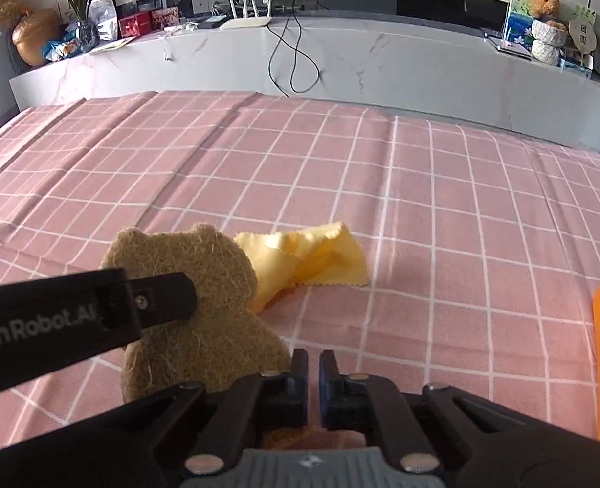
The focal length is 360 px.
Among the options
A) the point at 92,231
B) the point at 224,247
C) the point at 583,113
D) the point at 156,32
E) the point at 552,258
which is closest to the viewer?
the point at 224,247

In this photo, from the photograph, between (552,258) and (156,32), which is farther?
(156,32)

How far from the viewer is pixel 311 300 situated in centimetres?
22.0

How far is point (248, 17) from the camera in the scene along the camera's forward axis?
1313mm

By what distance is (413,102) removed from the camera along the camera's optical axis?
4.171 ft

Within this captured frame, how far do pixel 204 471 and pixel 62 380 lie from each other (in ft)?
0.63

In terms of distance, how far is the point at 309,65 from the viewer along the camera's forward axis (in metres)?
1.27

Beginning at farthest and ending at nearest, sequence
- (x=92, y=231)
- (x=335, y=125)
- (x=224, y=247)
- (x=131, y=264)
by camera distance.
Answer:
(x=335, y=125)
(x=92, y=231)
(x=224, y=247)
(x=131, y=264)

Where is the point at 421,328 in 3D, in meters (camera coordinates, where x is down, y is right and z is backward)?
(0.049, 0.071, -0.201)

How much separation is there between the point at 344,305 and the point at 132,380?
131mm

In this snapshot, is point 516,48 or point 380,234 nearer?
point 380,234

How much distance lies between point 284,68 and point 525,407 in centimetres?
138.8

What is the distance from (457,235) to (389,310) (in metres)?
0.09

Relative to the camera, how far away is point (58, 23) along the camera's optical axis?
1.49 m

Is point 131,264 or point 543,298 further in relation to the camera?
point 543,298

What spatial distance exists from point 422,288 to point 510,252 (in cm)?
8.3

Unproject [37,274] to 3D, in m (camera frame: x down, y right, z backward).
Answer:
(0.020, -0.219, -0.248)

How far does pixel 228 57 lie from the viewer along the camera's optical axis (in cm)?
131.1

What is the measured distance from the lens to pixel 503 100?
114.2 cm

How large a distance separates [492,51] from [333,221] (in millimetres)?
1226

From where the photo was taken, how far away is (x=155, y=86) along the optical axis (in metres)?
1.47

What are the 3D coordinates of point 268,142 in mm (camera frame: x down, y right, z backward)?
(-102, -32, -358)

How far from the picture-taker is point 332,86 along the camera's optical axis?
1318mm
